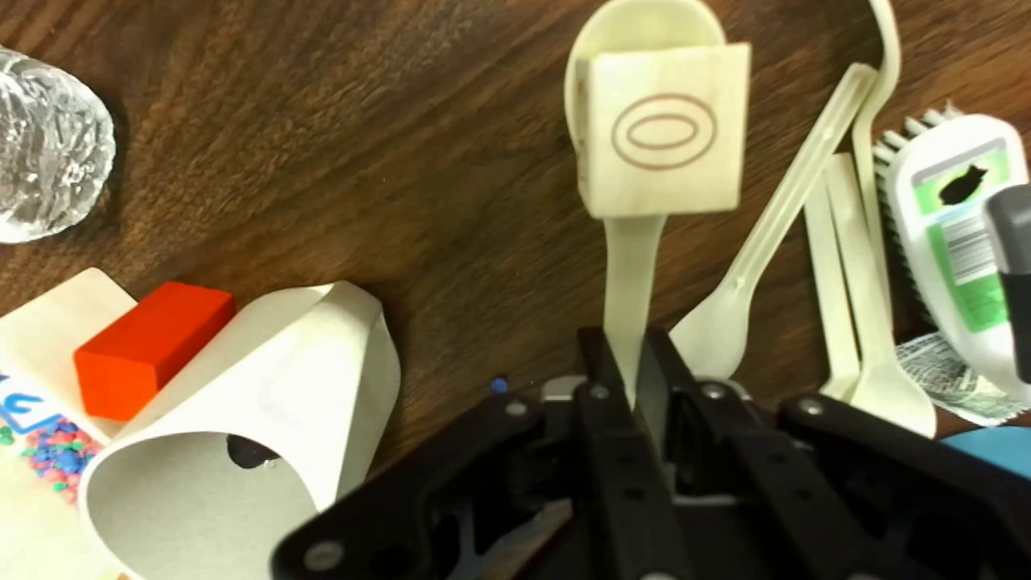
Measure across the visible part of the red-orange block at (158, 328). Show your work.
Physical size ≈ 6.4 cm
Opposite edges: (83, 405), (201, 286)
Size in pixels = √((201 − 83)² + (405 − 286)²) = 168 px
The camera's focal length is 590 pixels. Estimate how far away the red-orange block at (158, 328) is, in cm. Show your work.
Distance = focal length × physical size ÷ size in pixels = 590 × 6.4 ÷ 168 = 22.5 cm
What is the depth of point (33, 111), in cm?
18.8
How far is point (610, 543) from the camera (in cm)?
7.7
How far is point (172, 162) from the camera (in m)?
0.237
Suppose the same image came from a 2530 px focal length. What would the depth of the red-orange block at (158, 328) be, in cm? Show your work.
Distance = focal length × physical size ÷ size in pixels = 2530 × 6.4 ÷ 168 = 96.4 cm
